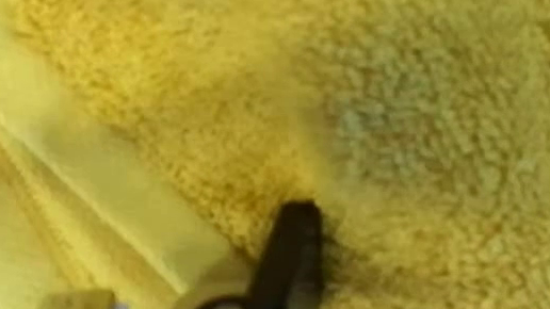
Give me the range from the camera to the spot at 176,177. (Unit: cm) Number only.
15.8
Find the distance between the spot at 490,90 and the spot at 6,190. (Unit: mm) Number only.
96
